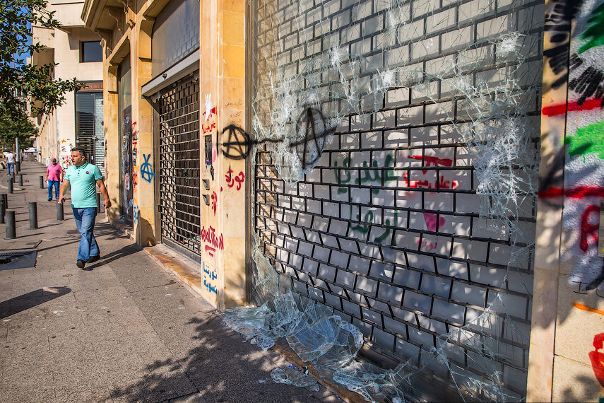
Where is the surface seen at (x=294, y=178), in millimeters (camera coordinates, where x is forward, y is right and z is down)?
(4273, -77, -248)

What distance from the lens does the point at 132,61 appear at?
28.7ft

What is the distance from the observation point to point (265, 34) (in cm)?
472

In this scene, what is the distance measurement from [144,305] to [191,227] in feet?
8.71

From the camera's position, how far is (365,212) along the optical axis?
3601mm

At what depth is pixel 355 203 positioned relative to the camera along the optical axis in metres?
3.50

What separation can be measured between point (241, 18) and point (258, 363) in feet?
12.6

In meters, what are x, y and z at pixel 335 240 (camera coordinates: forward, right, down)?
(3.96, 0.33, 0.39)

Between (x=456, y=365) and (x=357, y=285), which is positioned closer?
(x=456, y=365)

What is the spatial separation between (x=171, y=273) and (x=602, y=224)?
5.77m

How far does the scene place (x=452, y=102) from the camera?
9.57 feet

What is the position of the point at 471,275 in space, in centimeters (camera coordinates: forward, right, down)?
(284, 121, 53)

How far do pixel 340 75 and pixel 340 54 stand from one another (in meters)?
0.20

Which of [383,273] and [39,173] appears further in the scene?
[39,173]

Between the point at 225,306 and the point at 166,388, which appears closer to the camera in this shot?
the point at 166,388

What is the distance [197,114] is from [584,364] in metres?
6.14

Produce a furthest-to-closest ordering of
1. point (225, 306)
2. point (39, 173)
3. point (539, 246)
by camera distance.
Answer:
1. point (39, 173)
2. point (225, 306)
3. point (539, 246)

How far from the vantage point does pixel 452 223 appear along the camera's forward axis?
297 centimetres

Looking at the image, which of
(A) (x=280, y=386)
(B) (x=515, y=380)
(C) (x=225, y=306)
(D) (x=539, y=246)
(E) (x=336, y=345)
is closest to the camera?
(D) (x=539, y=246)

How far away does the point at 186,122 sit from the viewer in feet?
22.7

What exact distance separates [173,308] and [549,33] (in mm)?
4502

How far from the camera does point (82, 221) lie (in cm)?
636

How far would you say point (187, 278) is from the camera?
18.8 ft
